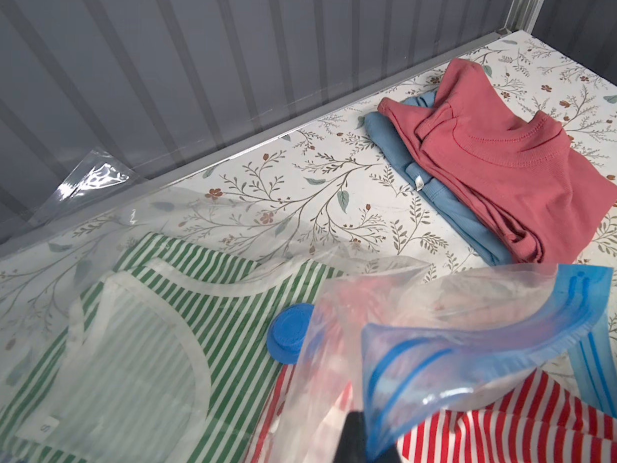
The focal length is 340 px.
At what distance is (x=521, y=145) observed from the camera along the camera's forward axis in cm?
36.3

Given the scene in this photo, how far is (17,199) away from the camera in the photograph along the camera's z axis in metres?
0.419

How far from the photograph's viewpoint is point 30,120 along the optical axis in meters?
0.377

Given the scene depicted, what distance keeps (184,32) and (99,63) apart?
0.085 meters

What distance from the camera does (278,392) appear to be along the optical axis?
26.9 cm

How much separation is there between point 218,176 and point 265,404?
26.3 cm

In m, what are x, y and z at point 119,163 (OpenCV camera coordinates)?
(-0.216, -0.074, 0.439)

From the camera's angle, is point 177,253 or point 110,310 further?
point 177,253

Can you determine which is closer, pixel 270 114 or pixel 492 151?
pixel 492 151

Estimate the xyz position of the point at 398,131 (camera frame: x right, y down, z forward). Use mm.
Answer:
(109, -111, 389)

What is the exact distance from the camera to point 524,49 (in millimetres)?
524

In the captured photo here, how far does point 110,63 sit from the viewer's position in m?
0.373

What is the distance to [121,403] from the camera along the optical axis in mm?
280

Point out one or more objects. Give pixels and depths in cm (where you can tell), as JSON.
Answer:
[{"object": "clear vacuum bag", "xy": [456, 334]}, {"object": "blue valve cap", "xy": [291, 330], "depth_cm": 28.5}]

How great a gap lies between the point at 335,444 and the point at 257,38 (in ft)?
1.328

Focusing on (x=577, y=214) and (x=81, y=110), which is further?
(x=81, y=110)

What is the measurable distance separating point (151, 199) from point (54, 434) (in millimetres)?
229

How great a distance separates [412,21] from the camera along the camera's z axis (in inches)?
19.56
